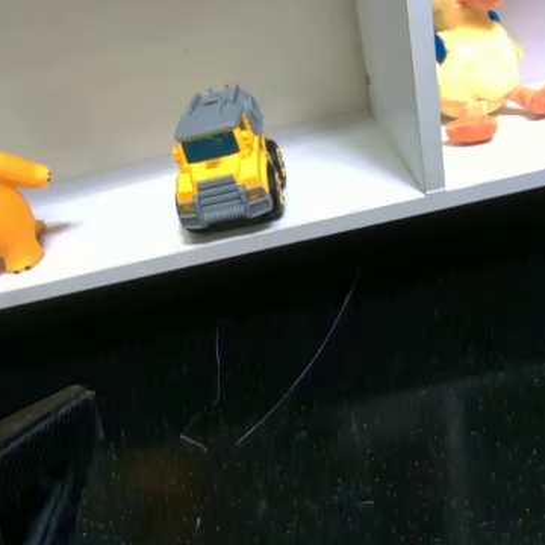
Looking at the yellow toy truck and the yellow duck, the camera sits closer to the yellow toy truck.
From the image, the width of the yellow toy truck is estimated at 6.8 cm.
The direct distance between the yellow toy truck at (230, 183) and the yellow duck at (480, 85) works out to 19.0 cm.
